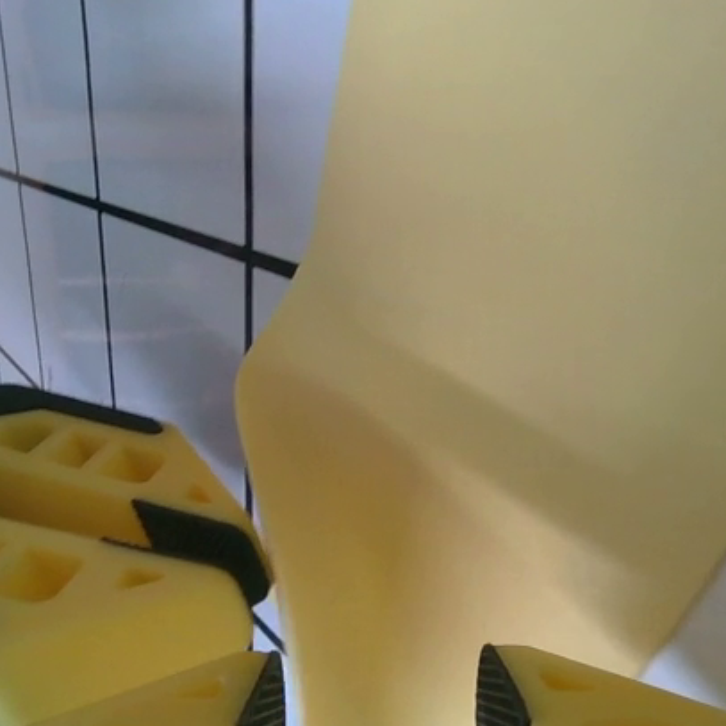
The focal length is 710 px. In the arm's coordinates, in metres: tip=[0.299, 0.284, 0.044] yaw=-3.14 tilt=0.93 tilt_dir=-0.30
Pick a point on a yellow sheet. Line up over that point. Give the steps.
Yellow sheet: at (627, 220)
Going straight down, the gripper lands at: (541, 610)
Error right in the picture ~ 0.013 m
Error up in the picture ~ 0.059 m
Picture right, in the arm's axes = (cos(yaw), sin(yaw)) = (cos(-3.14), sin(-3.14)) = (-1.000, -0.002)
Picture up, in the arm's axes = (-sin(yaw), cos(yaw)) = (0.002, -1.000)
Move = error right * picture right + error up * picture up = 0.013 * (-1.000, -0.002) + 0.059 * (0.002, -1.000) = (-0.013, -0.059) m
Goal = tip + move = (0.299, 0.284) + (-0.013, -0.059) = (0.286, 0.225) m
Distance to move = sqrt((-0.013)**2 + (-0.059)**2) = 0.060 m
Lined up to begin with (within 0.02 m)? 0.060 >= 0.02, so no
